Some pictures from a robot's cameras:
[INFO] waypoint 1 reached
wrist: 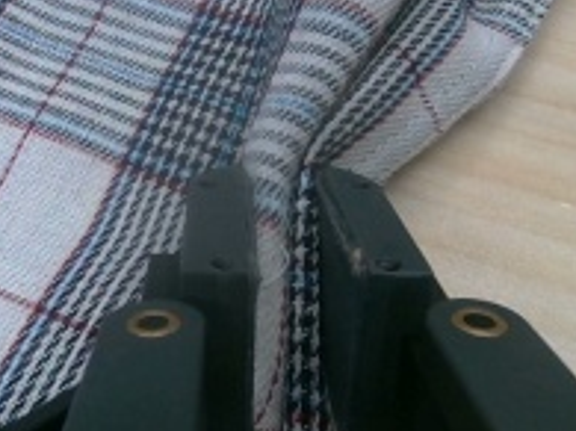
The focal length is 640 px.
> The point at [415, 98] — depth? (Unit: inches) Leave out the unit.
3.8
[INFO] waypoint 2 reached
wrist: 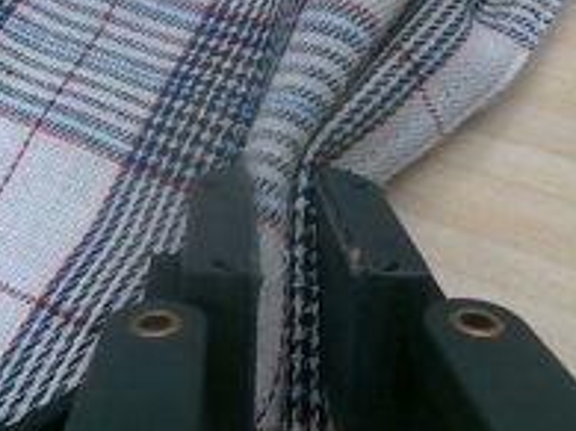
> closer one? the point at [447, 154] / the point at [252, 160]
point at [252, 160]
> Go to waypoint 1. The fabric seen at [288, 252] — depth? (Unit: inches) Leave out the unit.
3.3
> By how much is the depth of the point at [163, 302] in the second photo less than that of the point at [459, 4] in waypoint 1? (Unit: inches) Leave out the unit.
1.4
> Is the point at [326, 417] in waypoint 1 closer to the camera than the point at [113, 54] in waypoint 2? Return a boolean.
true
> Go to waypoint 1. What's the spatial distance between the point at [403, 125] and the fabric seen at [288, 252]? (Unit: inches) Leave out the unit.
1.1
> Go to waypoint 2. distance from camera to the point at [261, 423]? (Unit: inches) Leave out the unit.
3.1
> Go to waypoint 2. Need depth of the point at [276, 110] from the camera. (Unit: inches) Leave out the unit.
3.4
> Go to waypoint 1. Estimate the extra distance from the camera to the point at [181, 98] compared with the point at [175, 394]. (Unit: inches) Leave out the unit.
1.8
